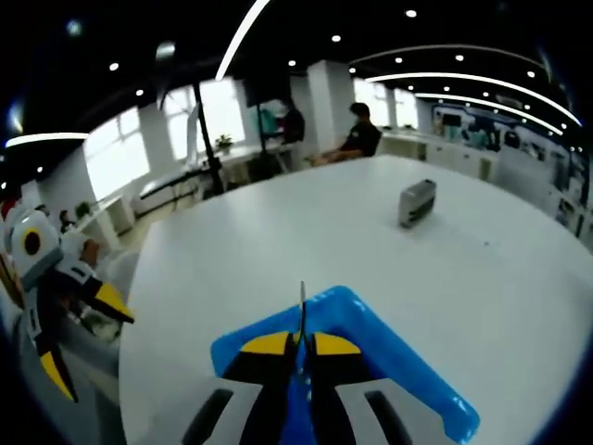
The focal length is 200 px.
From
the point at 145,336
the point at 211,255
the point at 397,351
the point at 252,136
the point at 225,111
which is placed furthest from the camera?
the point at 252,136

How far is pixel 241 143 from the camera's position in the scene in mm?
3615

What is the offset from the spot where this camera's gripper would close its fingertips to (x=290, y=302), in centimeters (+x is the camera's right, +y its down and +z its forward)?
(-1.5, 1.5, 9.4)

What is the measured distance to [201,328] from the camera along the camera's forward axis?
193mm

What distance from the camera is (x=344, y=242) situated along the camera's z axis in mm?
309

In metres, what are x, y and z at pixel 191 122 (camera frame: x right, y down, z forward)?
(-0.456, -0.482, 0.633)

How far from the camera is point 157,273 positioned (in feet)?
0.970

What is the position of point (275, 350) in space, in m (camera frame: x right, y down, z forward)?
(-0.011, 0.051, 0.077)

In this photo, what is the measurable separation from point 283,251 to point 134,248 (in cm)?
285.7

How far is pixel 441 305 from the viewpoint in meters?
0.173

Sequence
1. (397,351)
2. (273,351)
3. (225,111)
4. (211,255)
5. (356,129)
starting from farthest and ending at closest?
(225,111)
(356,129)
(211,255)
(397,351)
(273,351)

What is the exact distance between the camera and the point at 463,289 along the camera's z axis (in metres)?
0.180

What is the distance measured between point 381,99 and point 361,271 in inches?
225.69

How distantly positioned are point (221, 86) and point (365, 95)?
11.166 ft

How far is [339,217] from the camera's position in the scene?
0.382 meters

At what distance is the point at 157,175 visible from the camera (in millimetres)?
3064

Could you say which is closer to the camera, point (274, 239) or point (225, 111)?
point (274, 239)

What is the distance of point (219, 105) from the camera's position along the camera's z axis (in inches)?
119.76

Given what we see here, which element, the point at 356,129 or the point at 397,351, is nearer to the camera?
the point at 397,351

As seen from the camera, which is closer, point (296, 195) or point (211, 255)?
point (211, 255)

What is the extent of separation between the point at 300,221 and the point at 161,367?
0.344 meters

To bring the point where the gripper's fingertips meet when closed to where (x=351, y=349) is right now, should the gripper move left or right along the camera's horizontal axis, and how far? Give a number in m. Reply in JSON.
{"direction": "right", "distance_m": 0.021}

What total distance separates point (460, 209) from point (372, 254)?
30.4cm

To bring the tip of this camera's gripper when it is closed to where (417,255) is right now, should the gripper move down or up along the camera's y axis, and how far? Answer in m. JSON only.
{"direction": "up", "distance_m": 0.034}

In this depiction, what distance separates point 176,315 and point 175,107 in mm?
4267

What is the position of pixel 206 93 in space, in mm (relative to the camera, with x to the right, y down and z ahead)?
(-1858, -2865, 2799)

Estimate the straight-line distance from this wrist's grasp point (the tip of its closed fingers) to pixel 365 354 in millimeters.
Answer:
69
